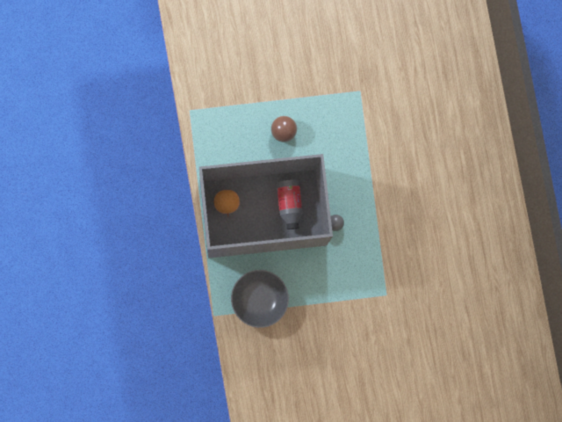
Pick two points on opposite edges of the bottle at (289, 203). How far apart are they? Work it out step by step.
Physical size ≈ 12.2 cm
Opposite edges: (287, 180), (292, 229)
Size in pixels = √((292 − 287)² + (229 − 180)²) = 49 px
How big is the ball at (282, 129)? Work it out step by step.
Physical size ≈ 6.6 cm
Opposite edges: (270, 129), (297, 129)
Size in pixels = 297 − 270 = 27 px
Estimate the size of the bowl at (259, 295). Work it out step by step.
Physical size ≈ 14.1 cm
Opposite edges: (259, 270), (259, 327)
Size in pixels = 327 − 270 = 57 px
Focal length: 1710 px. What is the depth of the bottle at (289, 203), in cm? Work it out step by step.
Distance from the camera = focal length × physical size ÷ size in pixels = 1710 × 12.2 ÷ 49 = 425.8 cm
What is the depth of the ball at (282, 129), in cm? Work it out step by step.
Distance from the camera = focal length × physical size ÷ size in pixels = 1710 × 6.6 ÷ 27 = 418.0 cm
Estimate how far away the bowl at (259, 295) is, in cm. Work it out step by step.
Distance from the camera = focal length × physical size ÷ size in pixels = 1710 × 14.1 ÷ 57 = 423.0 cm
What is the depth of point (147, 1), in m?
4.997
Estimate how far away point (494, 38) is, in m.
4.356
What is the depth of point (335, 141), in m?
4.327
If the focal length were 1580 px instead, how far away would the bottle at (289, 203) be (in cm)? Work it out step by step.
Distance from the camera = focal length × physical size ÷ size in pixels = 1580 × 12.2 ÷ 49 = 393.4 cm
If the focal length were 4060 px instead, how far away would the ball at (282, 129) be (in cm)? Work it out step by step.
Distance from the camera = focal length × physical size ÷ size in pixels = 4060 × 6.6 ÷ 27 = 992.4 cm
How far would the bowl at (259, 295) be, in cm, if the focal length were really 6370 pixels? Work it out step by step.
Distance from the camera = focal length × physical size ÷ size in pixels = 6370 × 14.1 ÷ 57 = 1575.7 cm
